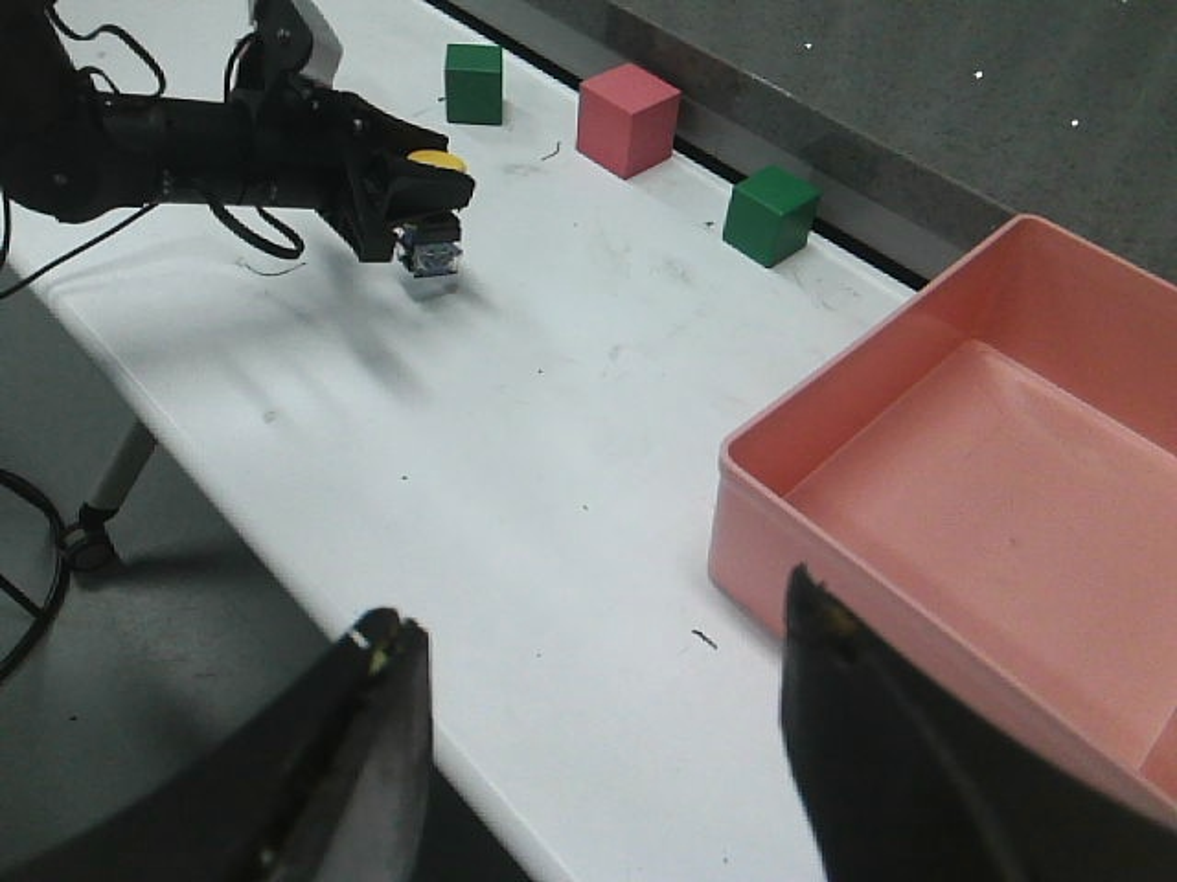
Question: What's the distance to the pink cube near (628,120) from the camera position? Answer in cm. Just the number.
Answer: 71.1

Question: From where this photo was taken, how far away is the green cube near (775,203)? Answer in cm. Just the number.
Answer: 65.9

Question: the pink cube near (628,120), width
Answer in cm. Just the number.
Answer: 8.0

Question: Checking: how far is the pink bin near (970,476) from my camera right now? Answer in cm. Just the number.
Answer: 55.7

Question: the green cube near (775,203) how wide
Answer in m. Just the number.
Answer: 0.064

